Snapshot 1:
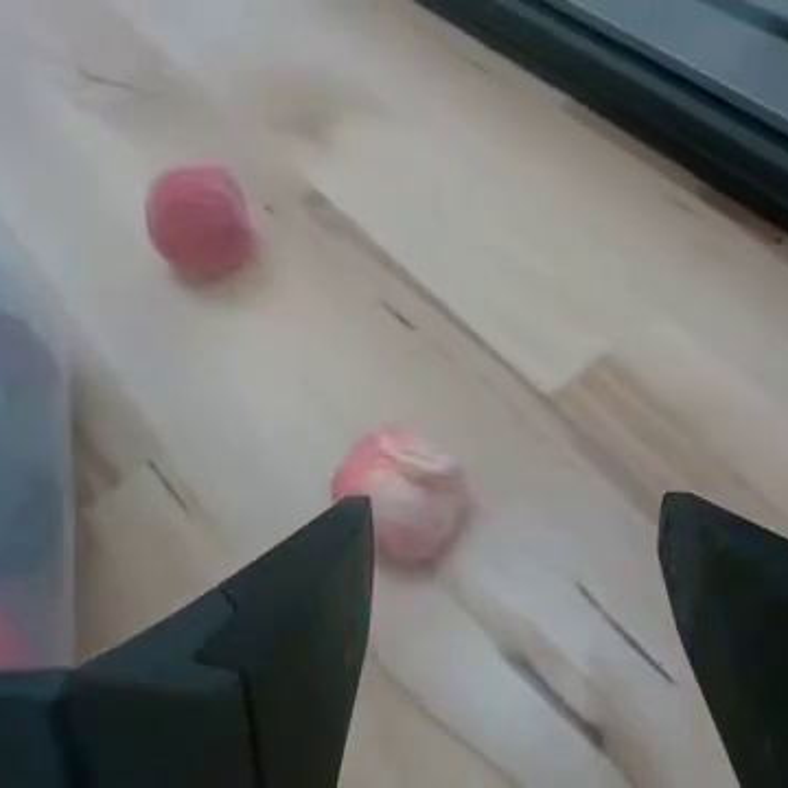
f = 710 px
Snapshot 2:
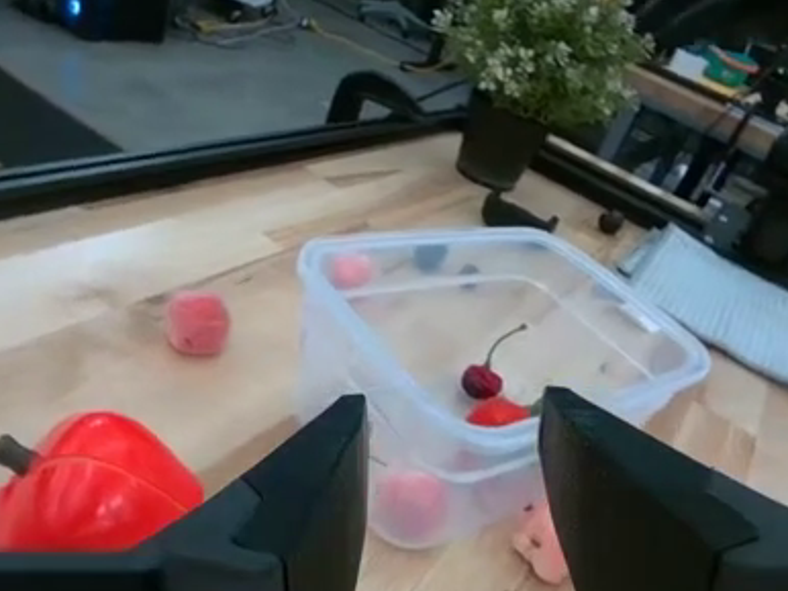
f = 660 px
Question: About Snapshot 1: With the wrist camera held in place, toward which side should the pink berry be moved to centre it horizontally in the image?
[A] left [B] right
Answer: B

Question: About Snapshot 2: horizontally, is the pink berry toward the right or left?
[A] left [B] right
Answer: A

